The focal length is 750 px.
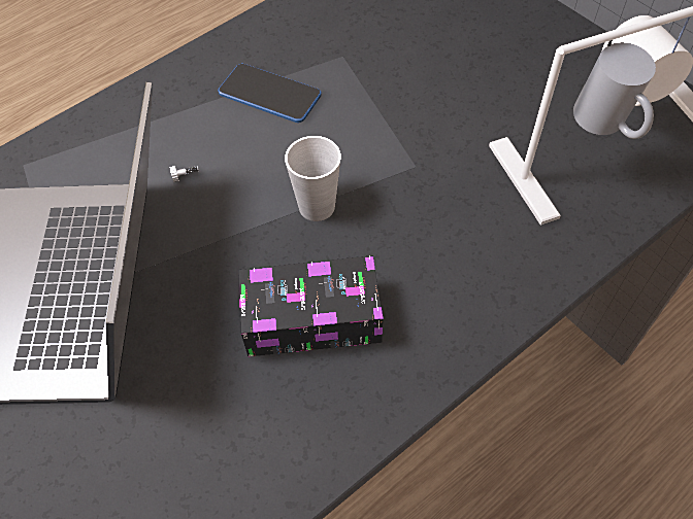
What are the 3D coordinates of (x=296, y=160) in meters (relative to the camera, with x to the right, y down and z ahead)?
(-0.070, -0.139, 1.041)

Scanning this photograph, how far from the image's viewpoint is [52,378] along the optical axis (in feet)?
3.10

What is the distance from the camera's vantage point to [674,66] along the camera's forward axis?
3.342ft

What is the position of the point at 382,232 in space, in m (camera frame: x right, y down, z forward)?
(0.051, -0.039, 1.075)

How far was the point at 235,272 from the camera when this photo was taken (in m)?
1.04

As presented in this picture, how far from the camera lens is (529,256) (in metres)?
1.05

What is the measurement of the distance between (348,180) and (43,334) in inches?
19.08

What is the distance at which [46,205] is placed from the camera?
1.10 meters

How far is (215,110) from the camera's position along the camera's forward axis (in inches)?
47.62

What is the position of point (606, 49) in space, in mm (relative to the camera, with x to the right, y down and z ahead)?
(319, -257, 929)

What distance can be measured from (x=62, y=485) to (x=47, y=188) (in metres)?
0.46

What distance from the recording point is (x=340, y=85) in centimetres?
123.4

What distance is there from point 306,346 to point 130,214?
28.5 cm

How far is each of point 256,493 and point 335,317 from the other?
0.23 meters

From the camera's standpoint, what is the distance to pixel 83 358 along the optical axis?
3.143ft

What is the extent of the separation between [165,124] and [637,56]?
703mm

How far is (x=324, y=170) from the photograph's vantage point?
107.0 cm

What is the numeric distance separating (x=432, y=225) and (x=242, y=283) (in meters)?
0.30
